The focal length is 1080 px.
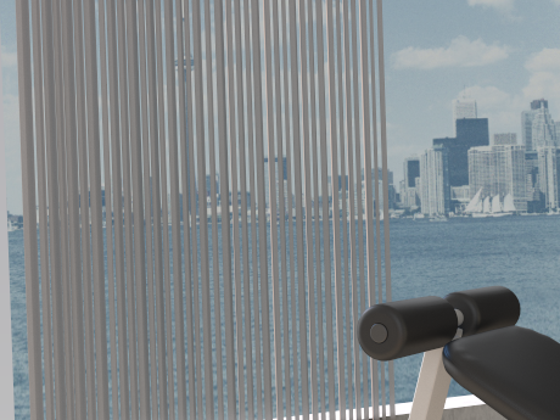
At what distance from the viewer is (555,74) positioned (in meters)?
32.0

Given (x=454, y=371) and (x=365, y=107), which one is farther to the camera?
(x=365, y=107)

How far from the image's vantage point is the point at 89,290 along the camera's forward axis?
2927 mm

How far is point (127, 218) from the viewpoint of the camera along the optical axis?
2.95m

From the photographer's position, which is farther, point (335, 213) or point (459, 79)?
point (459, 79)

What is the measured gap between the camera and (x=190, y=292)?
3042 millimetres

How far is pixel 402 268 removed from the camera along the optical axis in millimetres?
32337

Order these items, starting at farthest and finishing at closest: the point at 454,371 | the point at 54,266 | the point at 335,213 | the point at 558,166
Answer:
the point at 558,166
the point at 335,213
the point at 54,266
the point at 454,371

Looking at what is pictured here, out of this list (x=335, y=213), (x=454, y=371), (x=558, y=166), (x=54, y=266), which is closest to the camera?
(x=454, y=371)

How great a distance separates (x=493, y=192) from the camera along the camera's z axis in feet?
105

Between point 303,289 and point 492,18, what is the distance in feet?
99.4

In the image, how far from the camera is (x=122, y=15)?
298 centimetres

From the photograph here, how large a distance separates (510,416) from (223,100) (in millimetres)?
1798

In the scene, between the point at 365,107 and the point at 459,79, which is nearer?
the point at 365,107

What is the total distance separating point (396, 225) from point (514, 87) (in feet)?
17.8

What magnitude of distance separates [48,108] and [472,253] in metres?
30.0

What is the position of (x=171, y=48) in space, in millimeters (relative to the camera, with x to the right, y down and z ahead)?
(-302, -449, 3030)

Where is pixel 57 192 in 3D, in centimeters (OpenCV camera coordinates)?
(-59, -4, 292)

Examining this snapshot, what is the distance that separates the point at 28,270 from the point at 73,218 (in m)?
0.18

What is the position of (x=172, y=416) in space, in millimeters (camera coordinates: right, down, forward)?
(-298, 573, 2988)

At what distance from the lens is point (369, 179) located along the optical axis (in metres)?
3.27

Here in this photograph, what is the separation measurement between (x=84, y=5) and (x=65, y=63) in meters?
0.17

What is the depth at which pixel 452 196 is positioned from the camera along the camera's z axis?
32211mm
